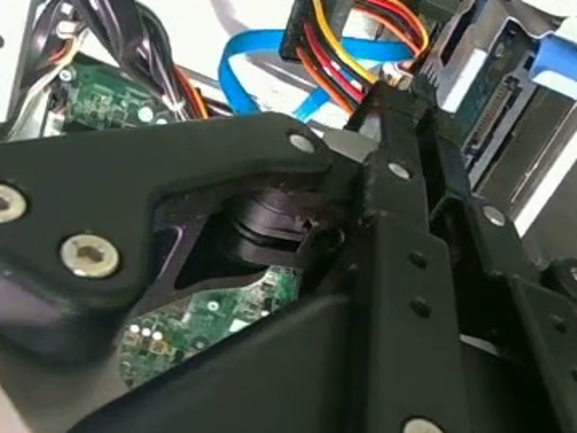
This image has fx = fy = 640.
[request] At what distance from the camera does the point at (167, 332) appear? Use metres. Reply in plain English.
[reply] From where the picture was taken, the point at (167, 332) is about 0.425 m away.
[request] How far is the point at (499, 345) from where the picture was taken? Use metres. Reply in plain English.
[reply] From the lens, the point at (499, 345) is about 0.095 m away.
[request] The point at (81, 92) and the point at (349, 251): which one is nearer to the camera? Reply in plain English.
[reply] Measured from the camera, the closer of the point at (81, 92) and the point at (349, 251) is the point at (349, 251).
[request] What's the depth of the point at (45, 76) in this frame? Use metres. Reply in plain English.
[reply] The distance between the lens and the point at (45, 76) is 0.326 m.
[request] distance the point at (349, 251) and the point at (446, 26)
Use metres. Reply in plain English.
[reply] From the point at (349, 251) to the point at (446, 26) it is 0.153 m.
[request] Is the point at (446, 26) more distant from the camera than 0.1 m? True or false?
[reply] True
